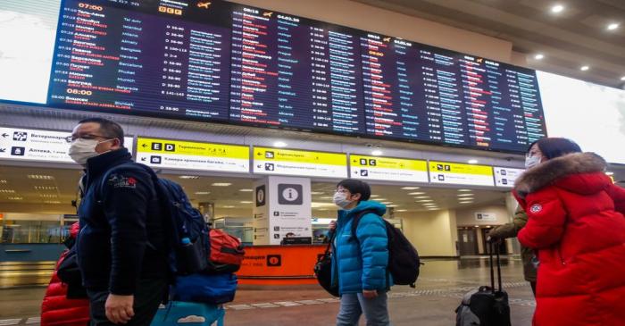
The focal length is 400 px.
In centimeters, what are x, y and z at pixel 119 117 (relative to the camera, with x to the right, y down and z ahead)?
(-358, -84, 736)

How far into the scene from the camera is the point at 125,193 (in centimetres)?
158

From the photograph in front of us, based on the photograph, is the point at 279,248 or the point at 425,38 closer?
the point at 279,248

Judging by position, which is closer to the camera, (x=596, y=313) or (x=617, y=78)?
(x=596, y=313)

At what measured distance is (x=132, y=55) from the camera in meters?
6.91

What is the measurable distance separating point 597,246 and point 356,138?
7303 millimetres

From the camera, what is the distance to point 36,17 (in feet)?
22.0

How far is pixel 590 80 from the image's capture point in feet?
51.1

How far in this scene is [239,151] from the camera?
8.20 metres

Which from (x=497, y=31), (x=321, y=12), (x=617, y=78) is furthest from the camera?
(x=617, y=78)

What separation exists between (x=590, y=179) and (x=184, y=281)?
204 cm

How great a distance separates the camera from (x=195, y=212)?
2.05 metres

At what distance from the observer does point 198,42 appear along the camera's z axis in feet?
24.6

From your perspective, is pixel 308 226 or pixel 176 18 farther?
pixel 308 226

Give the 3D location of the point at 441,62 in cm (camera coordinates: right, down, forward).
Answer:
(319, -247, 983)

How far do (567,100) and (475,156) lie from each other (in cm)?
348

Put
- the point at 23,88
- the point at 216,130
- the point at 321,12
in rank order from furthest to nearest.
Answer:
the point at 321,12 → the point at 216,130 → the point at 23,88

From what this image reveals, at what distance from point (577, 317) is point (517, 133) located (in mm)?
9534

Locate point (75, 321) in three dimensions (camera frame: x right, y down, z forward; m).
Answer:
(-1.46, 0.97, 2.45)

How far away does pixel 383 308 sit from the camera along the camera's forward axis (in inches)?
95.9

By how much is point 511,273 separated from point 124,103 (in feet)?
32.4

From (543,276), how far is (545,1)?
1150 cm

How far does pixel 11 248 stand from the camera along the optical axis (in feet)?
33.1
